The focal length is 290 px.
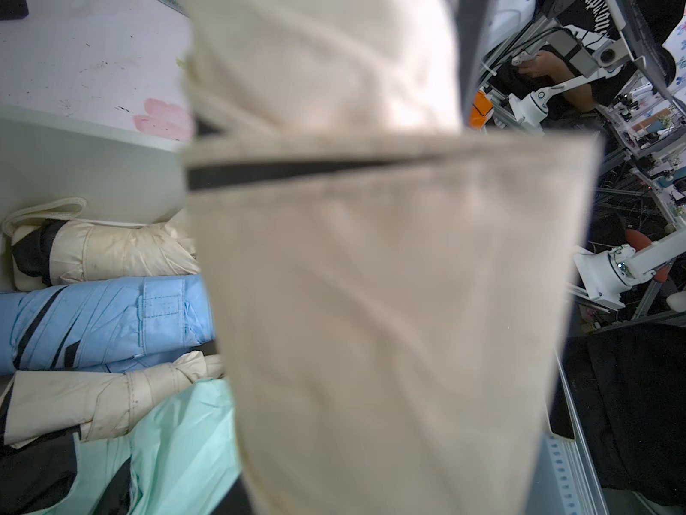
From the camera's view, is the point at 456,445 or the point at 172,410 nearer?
the point at 456,445

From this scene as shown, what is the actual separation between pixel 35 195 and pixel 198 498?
0.257m

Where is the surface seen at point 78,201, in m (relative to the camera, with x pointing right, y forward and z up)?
(-0.224, 0.256, 0.045)

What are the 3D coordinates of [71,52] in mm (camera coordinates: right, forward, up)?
(-356, 393, 253)

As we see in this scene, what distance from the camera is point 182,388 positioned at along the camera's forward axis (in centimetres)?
23.3

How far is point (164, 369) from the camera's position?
9.32 inches

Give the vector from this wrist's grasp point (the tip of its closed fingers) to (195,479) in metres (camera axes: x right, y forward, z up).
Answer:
(-0.088, 0.074, -0.068)

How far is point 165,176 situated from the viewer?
0.251 m

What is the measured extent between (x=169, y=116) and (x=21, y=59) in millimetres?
153

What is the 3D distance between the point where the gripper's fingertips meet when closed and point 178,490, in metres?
0.137

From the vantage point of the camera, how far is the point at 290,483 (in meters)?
0.057

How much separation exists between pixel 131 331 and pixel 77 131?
0.140 m

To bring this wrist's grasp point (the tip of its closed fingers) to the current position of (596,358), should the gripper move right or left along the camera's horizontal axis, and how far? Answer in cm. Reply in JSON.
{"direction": "right", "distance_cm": 76.2}

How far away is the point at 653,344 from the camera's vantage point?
0.773m

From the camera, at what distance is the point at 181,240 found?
0.918ft

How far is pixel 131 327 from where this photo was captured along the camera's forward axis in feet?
0.774

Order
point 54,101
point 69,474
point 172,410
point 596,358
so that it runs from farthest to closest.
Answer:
point 596,358 → point 54,101 → point 172,410 → point 69,474

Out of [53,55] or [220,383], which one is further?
[53,55]

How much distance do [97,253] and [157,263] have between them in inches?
1.71

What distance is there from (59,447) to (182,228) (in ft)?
0.551

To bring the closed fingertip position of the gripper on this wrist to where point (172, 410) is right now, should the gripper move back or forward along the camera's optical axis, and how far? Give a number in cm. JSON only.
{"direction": "forward", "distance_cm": 9.7}

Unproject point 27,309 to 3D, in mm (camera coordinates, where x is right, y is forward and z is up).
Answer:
(-228, 222, -35)

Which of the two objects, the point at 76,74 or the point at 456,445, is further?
the point at 76,74

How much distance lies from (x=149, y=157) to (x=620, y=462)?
3.887 feet

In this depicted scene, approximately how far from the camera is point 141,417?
21.2cm

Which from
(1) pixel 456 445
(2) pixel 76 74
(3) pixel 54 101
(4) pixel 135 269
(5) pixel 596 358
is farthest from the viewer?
(5) pixel 596 358

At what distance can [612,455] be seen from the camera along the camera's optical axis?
756mm
